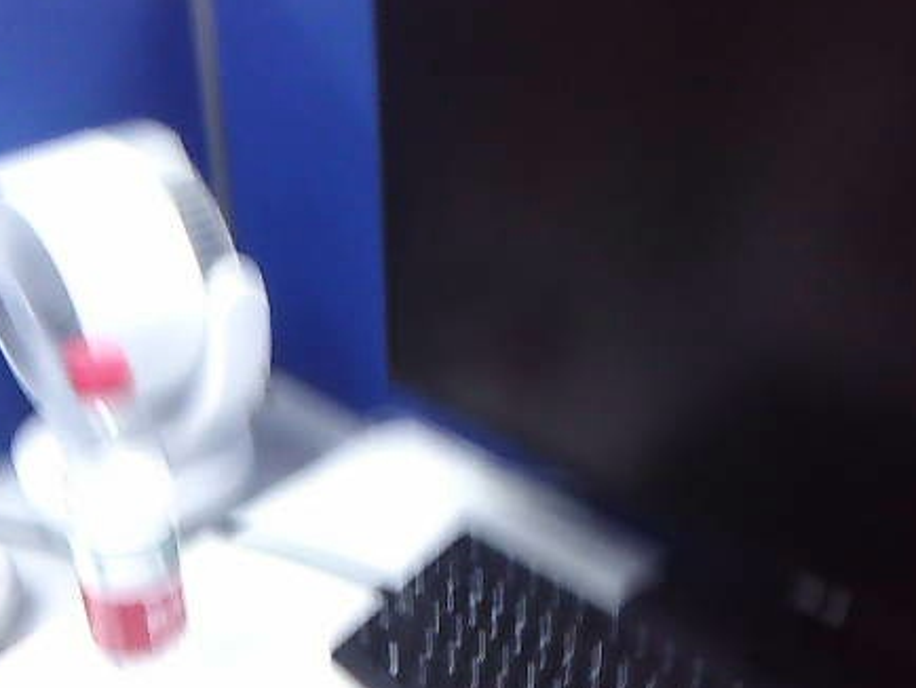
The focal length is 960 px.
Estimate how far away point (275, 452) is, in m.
0.886
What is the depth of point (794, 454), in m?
0.463
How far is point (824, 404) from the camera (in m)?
0.440
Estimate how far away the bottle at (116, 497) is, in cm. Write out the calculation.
Real span ≈ 5.7 cm
Endpoints: (68, 502), (171, 492)
Span in pixels = √((171 − 68)² + (502 − 492)²) = 103 px
Depth = focal length × real span / span in pixels = 960 × 5.7 / 103 = 53.1 cm
